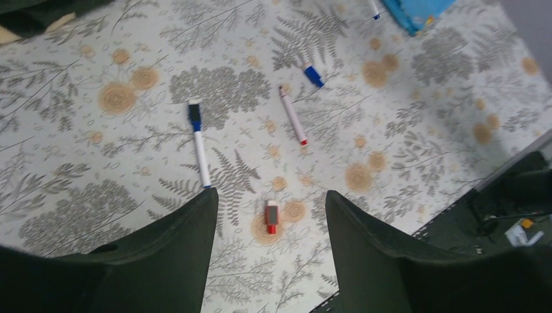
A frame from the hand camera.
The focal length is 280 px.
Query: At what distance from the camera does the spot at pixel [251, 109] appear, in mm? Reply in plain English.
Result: The spot at pixel [251, 109] appears at a camera distance of 373 millimetres.
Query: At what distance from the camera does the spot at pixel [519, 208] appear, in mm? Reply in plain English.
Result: The spot at pixel [519, 208] appears at a camera distance of 436 millimetres.
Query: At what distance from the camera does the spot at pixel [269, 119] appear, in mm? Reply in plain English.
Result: The spot at pixel [269, 119] appears at a camera distance of 377 millimetres.
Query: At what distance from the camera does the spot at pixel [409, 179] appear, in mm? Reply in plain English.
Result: The spot at pixel [409, 179] appears at a camera distance of 416 millimetres.
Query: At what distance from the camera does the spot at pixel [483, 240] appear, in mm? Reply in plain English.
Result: The spot at pixel [483, 240] appears at a camera distance of 425 millimetres.
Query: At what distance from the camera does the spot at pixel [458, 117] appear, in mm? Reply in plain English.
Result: The spot at pixel [458, 117] appears at a camera distance of 469 millimetres.
